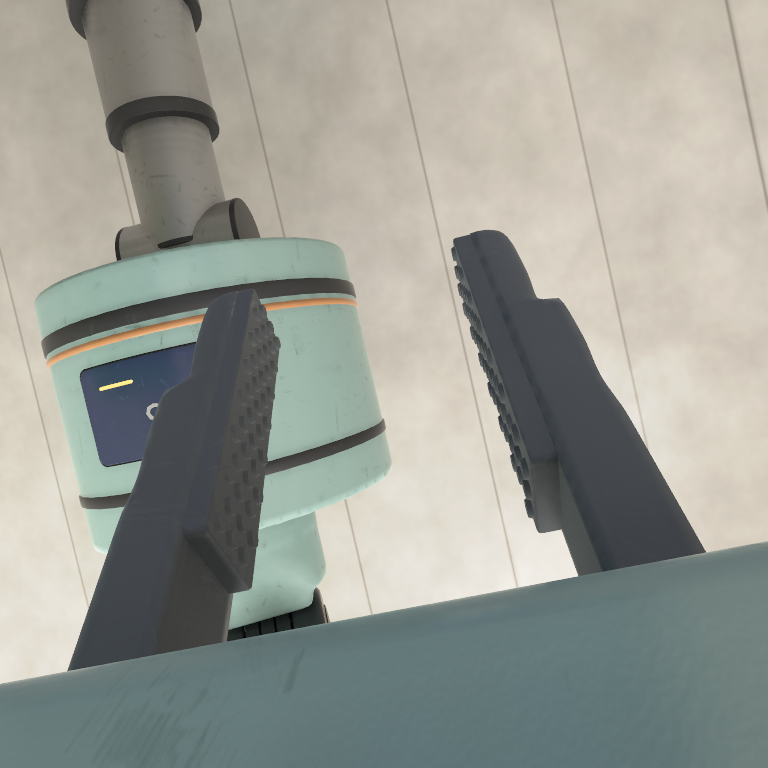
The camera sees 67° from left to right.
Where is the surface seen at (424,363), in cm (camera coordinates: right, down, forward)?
(8.0, -4.1, 115.3)

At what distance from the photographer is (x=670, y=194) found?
1.092 metres

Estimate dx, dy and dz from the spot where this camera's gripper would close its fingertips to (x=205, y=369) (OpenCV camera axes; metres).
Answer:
(-0.025, 0.024, -0.032)

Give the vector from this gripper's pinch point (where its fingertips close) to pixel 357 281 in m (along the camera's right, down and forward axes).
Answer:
(-0.047, -0.177, 1.025)

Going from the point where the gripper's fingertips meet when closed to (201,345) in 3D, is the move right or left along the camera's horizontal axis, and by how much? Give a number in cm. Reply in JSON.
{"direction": "left", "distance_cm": 2.8}

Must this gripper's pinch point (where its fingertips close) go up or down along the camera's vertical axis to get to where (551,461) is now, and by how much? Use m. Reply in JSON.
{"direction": "down", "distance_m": 0.036}

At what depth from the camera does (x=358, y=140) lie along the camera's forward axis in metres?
1.141

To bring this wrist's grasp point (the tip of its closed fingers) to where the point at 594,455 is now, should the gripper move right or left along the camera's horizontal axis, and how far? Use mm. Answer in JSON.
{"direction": "right", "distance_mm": 30}

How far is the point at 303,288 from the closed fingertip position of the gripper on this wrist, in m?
0.437

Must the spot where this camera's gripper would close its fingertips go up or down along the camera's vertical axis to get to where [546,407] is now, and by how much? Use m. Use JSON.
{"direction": "down", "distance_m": 0.030}

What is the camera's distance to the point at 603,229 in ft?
3.631

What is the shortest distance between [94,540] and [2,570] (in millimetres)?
913

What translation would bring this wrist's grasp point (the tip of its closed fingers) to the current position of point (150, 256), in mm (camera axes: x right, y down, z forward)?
(-197, -84, 372)

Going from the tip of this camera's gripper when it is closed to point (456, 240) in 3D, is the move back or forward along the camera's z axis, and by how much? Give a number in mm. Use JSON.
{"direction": "back", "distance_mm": 18}

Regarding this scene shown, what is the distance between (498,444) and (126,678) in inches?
44.70

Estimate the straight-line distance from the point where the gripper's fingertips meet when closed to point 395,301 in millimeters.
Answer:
1029

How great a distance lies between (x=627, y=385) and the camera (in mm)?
1118

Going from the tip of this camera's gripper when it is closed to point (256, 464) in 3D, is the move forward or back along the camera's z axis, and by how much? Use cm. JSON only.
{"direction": "back", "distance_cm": 3.7}

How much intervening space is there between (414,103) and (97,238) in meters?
0.700

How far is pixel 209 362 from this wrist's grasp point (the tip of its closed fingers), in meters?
0.046
